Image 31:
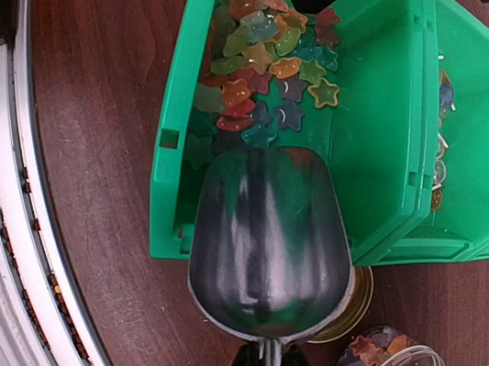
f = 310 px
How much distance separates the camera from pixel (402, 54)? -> 142 mm
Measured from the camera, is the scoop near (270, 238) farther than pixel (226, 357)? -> No
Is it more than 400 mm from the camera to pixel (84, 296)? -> No
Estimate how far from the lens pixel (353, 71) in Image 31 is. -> 189 mm
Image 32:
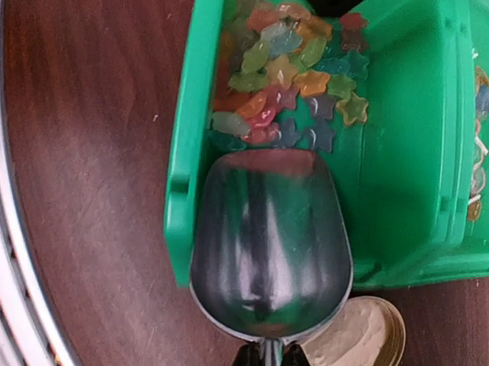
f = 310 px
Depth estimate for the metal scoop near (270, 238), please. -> 107 mm
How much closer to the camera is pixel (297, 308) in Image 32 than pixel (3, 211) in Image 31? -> 91 mm
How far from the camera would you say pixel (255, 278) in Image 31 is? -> 98 mm
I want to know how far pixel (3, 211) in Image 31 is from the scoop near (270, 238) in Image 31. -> 206 mm
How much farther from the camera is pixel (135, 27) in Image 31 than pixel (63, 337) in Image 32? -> 40 mm
